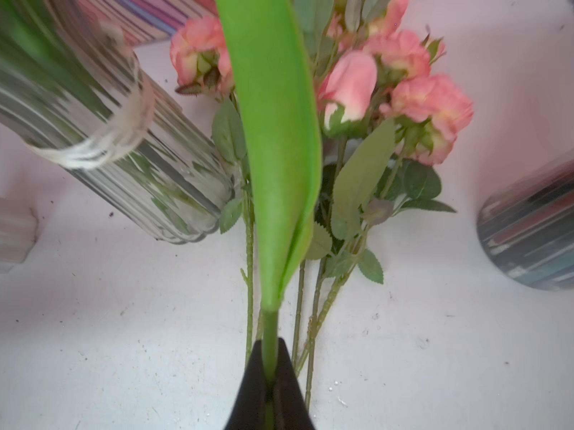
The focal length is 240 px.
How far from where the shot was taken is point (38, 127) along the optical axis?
0.106 metres

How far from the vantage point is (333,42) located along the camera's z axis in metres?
0.211

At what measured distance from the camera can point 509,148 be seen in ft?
0.814

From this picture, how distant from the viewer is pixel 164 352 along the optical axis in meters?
0.223

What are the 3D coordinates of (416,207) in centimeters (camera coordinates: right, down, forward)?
(11.4, -0.6, 22.2)

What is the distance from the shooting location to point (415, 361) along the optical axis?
204mm

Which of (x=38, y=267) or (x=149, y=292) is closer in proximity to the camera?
(x=149, y=292)

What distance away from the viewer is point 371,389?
0.660 feet

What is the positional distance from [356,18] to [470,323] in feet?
0.838

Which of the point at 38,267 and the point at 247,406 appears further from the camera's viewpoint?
the point at 38,267

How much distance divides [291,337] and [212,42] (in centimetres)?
28.3

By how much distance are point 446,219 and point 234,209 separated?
7.85 inches

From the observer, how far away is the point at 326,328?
0.217m

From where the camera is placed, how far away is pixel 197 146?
0.192 m

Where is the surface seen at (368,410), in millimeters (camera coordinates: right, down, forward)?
(65, 146, 197)

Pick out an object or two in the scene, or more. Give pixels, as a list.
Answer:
- green leaf (274, 129)

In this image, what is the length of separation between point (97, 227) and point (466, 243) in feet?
1.267

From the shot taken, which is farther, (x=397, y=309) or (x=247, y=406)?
(x=397, y=309)
